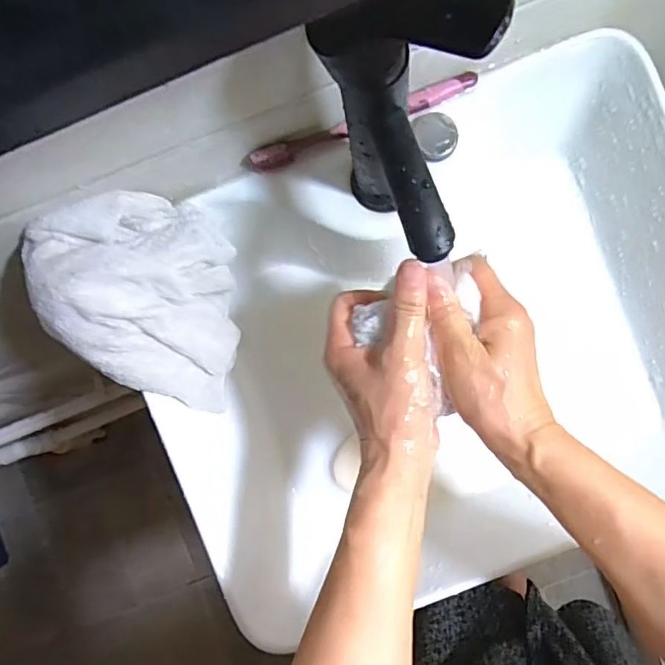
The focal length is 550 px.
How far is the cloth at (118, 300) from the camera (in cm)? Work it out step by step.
Opposite edges: (131, 191), (131, 388)
True size across the view ≈ 15.4 cm
Size in pixels = 388 - 191 = 197 px
Distance from the camera = focal length × true size / size in pixels = 550 × 15.4 / 197 = 43.0 cm
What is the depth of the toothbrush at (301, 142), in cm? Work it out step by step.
Opposite edges: (244, 168), (477, 74)
True size across the view ≈ 19.3 cm
Size in pixels = √((477 - 244)² + (168 - 74)²) = 251 px
Distance from the camera = focal length × true size / size in pixels = 550 × 19.3 / 251 = 42.3 cm
